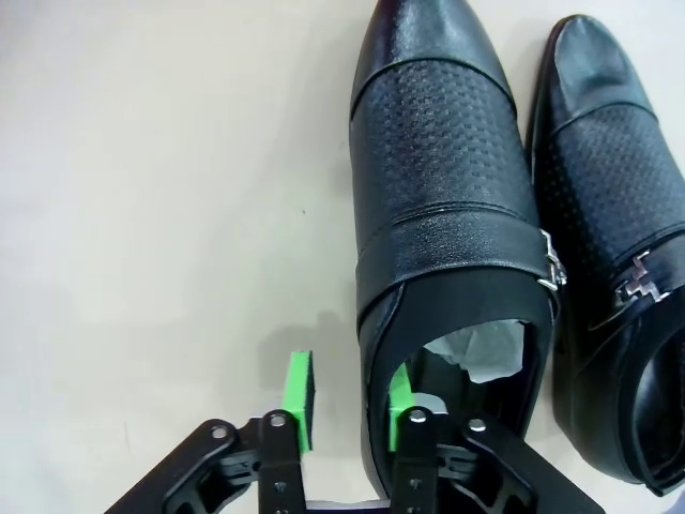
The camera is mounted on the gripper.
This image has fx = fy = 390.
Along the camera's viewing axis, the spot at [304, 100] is 193 mm out.
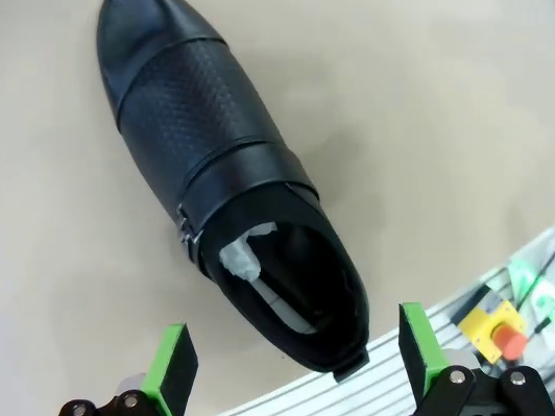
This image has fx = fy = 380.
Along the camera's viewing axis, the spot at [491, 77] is 265 mm out.
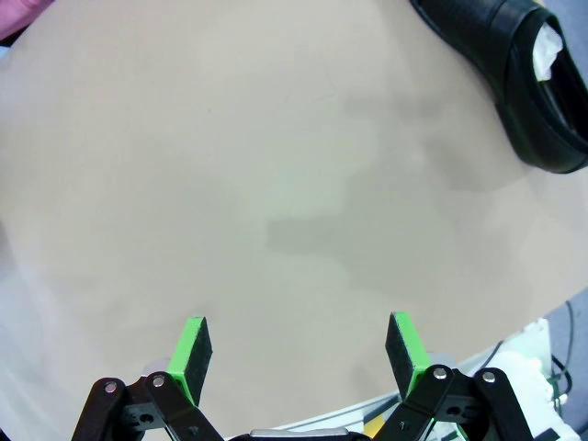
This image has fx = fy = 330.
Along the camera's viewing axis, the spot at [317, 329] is 317 mm out.
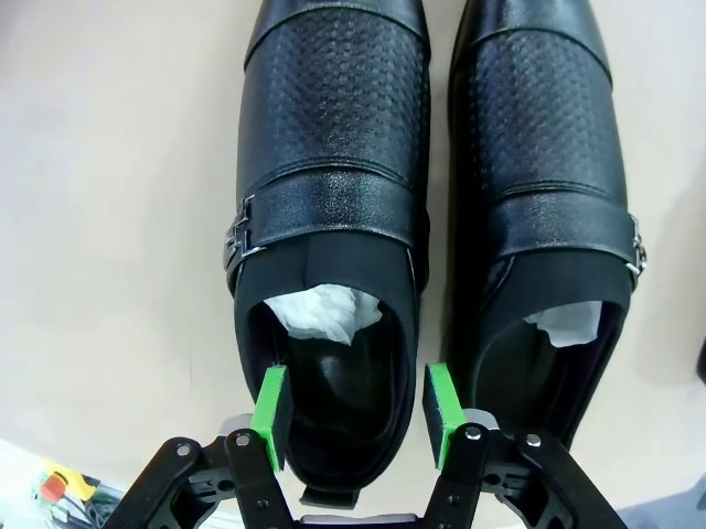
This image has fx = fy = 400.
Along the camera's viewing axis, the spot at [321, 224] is 127 mm out.
